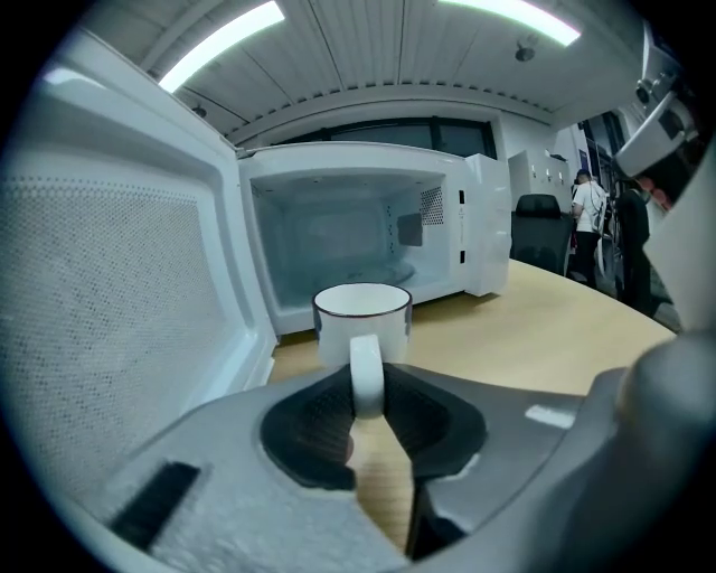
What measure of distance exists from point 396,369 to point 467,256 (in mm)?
266

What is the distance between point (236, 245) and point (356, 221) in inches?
14.80

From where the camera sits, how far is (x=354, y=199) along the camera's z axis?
439 mm

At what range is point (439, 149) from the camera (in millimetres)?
2004

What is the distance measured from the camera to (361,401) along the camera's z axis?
0.09 meters

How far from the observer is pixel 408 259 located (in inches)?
15.61

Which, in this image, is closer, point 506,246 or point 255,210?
point 255,210

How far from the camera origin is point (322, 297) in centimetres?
12.7

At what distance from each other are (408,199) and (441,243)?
0.14 meters

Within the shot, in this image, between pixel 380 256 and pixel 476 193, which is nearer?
pixel 476 193

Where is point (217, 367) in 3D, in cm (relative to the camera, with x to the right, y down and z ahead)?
(-11.0, 6.3, 9.9)

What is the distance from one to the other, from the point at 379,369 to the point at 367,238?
43.9cm

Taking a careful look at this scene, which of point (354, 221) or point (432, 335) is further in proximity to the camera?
point (354, 221)

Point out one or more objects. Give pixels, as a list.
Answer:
- cup (363,317)

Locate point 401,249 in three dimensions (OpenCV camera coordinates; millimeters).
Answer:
(104, -95, 427)

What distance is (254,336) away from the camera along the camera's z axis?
0.15 m

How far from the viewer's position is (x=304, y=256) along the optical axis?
0.45 meters

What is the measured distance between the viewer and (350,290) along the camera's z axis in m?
0.13
